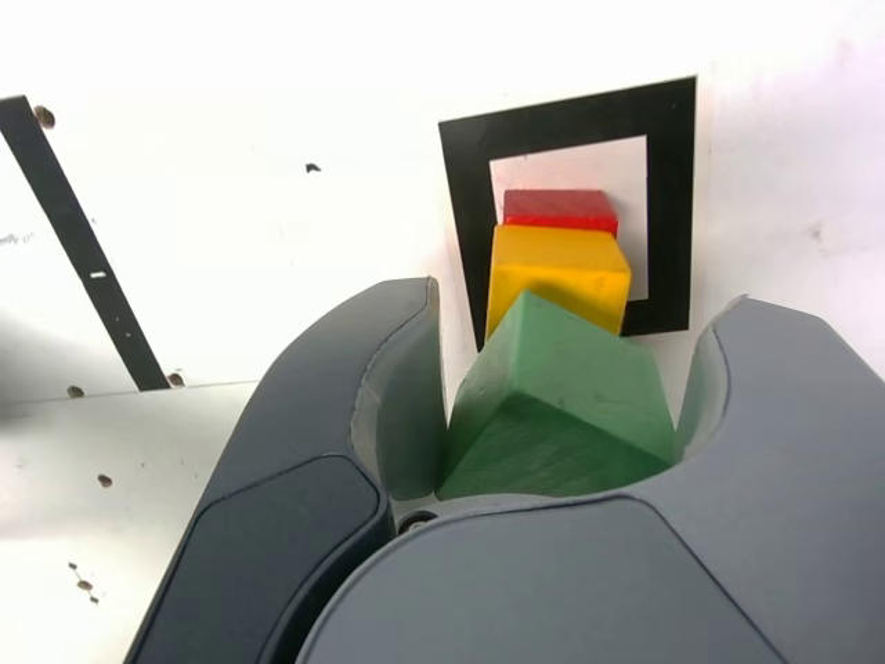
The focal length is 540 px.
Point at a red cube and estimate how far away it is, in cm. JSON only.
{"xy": [560, 208], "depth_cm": 19.8}
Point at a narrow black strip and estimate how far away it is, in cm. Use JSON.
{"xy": [82, 249], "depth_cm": 25.9}
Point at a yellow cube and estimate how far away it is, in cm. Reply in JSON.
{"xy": [560, 277], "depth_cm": 15.8}
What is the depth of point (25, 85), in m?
0.225
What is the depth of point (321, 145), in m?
0.224
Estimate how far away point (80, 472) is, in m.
0.333
